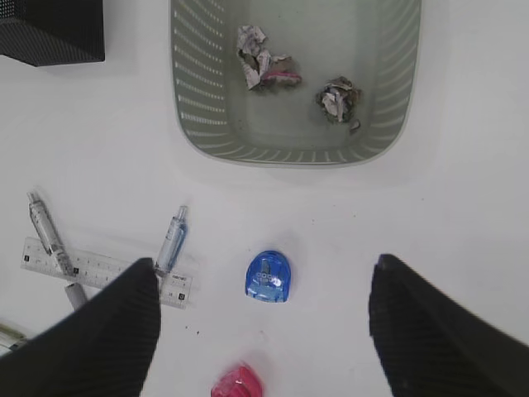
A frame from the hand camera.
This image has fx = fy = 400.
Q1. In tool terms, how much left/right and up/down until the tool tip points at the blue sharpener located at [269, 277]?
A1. right 0.8cm and down 13.4cm

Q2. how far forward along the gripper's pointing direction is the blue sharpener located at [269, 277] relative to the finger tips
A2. 17.0cm

